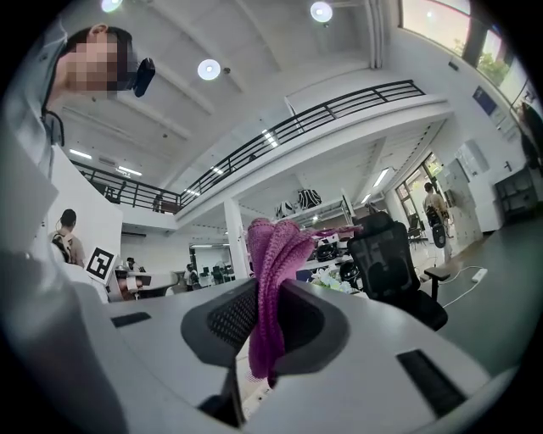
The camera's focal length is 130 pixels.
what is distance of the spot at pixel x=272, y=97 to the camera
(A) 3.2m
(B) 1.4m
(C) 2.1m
A
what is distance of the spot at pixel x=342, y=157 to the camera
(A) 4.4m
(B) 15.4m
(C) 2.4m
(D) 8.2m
C
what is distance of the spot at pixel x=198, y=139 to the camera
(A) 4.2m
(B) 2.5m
A
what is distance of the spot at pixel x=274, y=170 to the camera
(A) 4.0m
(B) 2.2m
B
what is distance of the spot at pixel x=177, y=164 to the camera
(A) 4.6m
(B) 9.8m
A
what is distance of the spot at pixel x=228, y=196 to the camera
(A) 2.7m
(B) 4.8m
A
